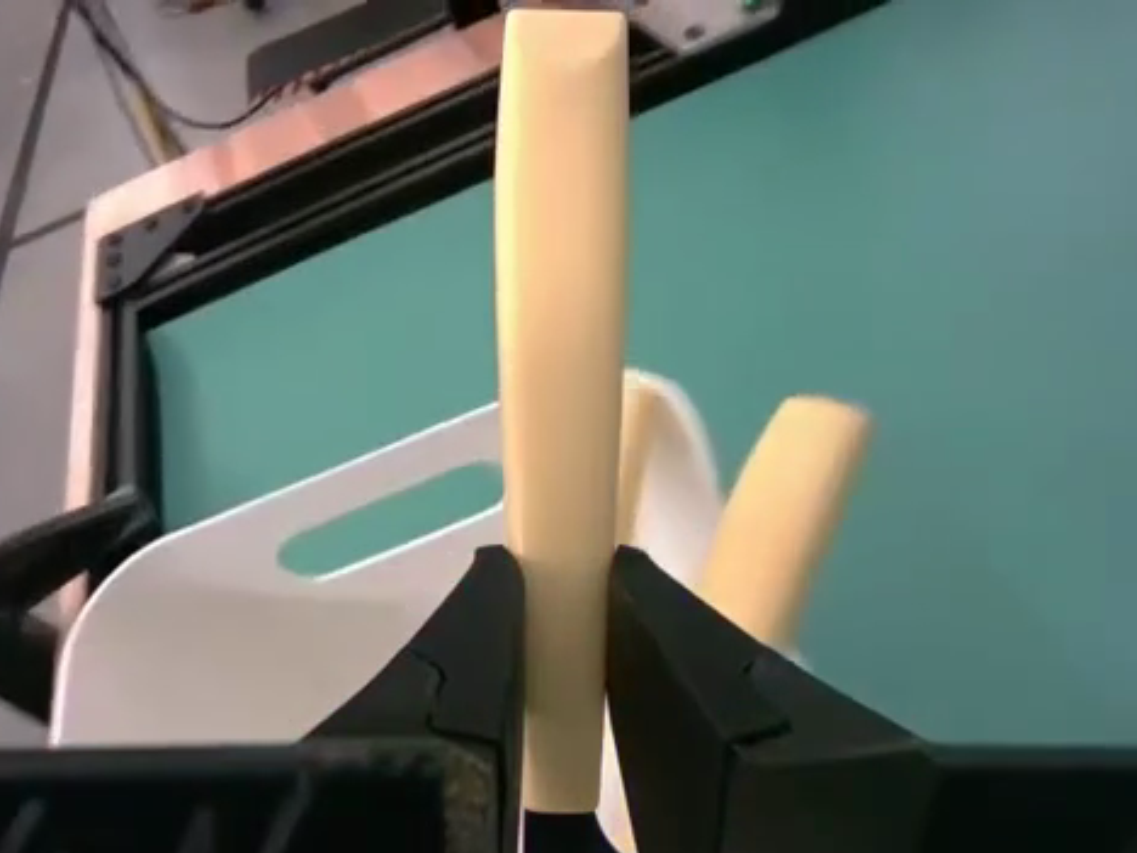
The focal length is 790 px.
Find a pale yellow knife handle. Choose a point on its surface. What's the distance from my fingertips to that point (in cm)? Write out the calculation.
Where the fingertips would meet: at (563, 582), depth ≈ 11.0 cm
Pale yellow knife handle: at (800, 470), depth ≈ 14.9 cm
Forward = object depth − fingertip depth = 14.9 − 11.0 = 3.9 cm
Right of the fingertips ≈ 4.9 cm
Down from the fingertips ≈ -1.4 cm
Distance = √(forward² + right² + down²) = √(3.9² + 4.9² + (-1.4)²) = 6.4 cm
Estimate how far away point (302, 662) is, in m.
0.19
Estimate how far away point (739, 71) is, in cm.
36.9
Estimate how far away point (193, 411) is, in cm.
32.6
